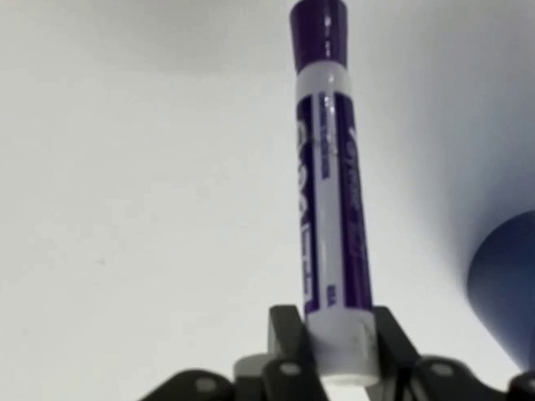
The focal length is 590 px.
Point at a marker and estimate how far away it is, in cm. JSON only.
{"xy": [332, 195], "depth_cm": 16.8}
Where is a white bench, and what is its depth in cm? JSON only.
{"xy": [68, 236], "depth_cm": 24.2}
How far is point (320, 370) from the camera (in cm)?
15.1
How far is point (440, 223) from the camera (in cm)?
24.7
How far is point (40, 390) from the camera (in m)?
0.264
